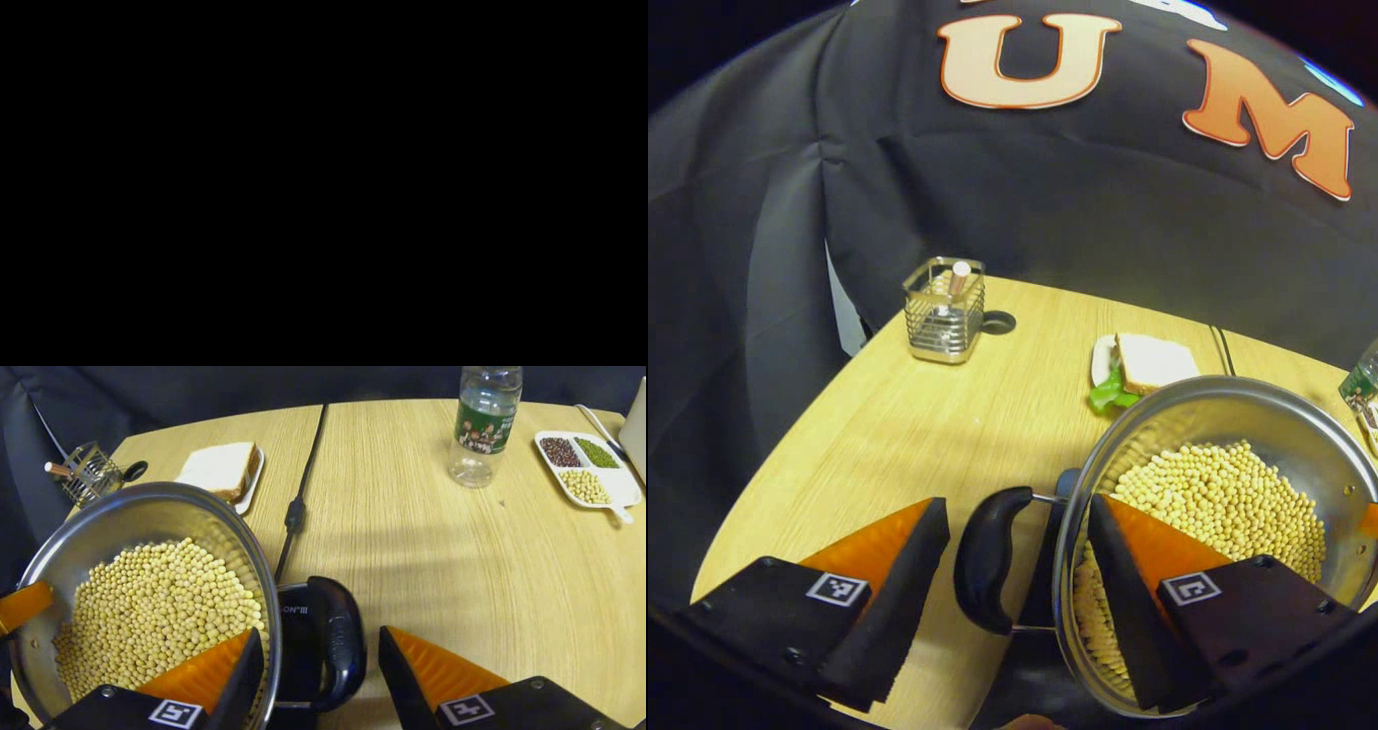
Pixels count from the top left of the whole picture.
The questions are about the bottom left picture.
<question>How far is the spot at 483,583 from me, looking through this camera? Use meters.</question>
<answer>Approx. 0.258 meters.</answer>
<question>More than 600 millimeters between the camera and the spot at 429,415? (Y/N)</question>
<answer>N.</answer>
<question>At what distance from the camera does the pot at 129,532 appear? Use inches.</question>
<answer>Approx. 9.1 inches.</answer>
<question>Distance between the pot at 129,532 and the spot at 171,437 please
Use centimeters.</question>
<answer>Approx. 37.9 centimeters.</answer>
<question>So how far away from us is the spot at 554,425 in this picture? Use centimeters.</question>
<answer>Approx. 34.9 centimeters.</answer>
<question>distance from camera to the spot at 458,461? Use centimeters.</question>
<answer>Approx. 30.3 centimeters.</answer>
